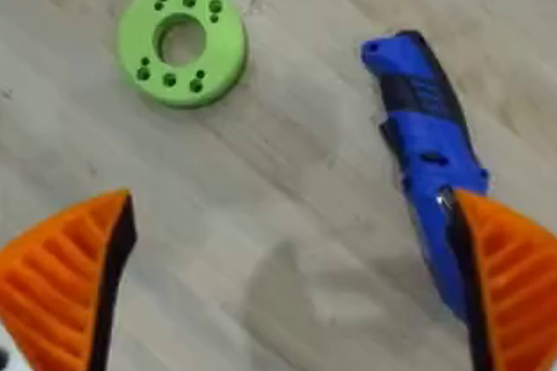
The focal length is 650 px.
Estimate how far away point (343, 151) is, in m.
0.462
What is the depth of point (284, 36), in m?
0.470
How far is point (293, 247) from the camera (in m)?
0.460
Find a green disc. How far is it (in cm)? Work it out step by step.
Pixel: (190, 86)
Edge pixels: (119, 43), (245, 43)
Apparent span = 245 - 119 = 126 px
Physical span ≈ 8.9 cm
Distance = focal length × physical span / apparent span = 650 × 8.9 / 126 = 45.9 cm
